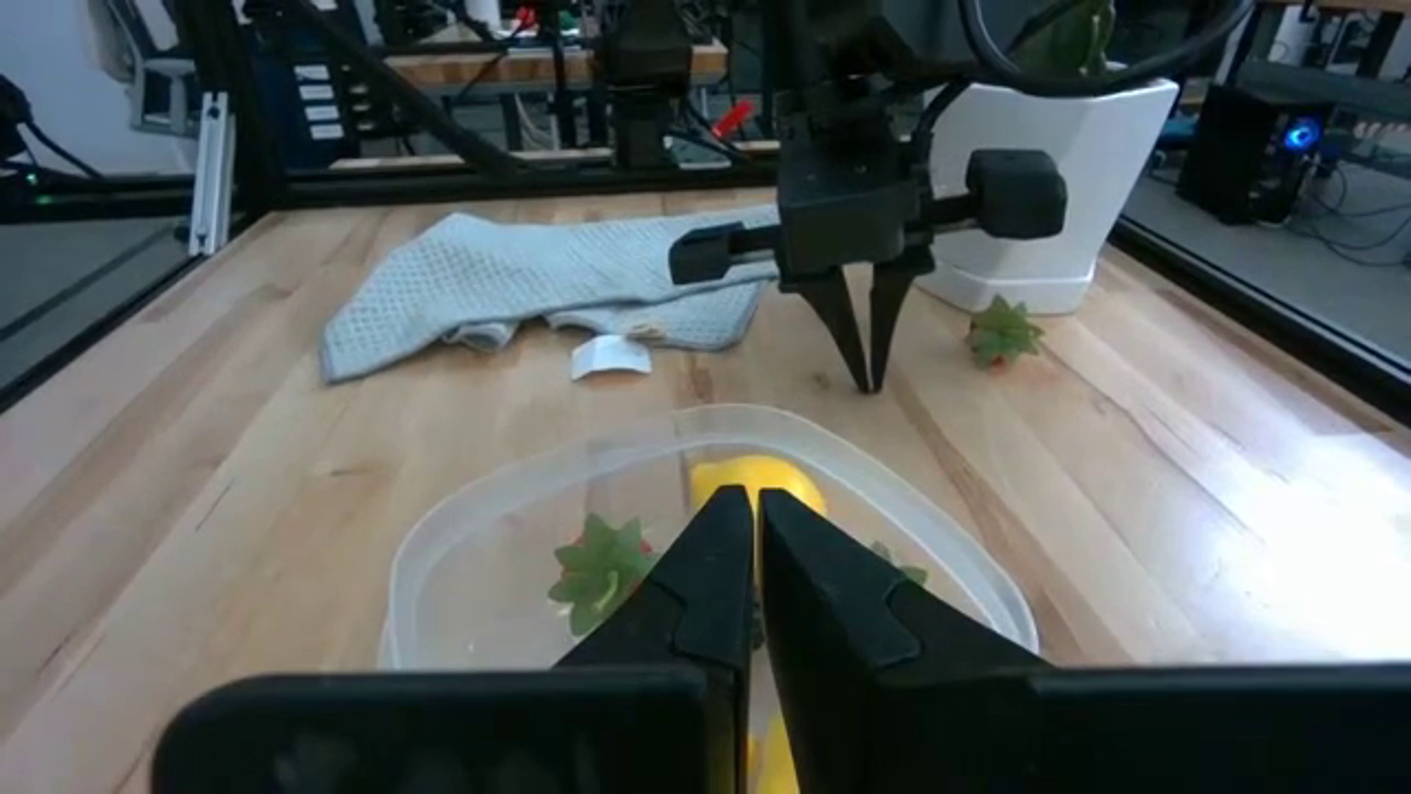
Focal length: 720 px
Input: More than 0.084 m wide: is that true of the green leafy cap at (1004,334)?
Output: no
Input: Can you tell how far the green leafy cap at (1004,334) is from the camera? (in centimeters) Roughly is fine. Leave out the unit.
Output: 40
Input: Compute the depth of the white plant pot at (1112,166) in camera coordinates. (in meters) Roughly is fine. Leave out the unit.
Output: 0.41
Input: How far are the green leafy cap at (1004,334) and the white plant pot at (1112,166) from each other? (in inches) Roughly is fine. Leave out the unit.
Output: 5
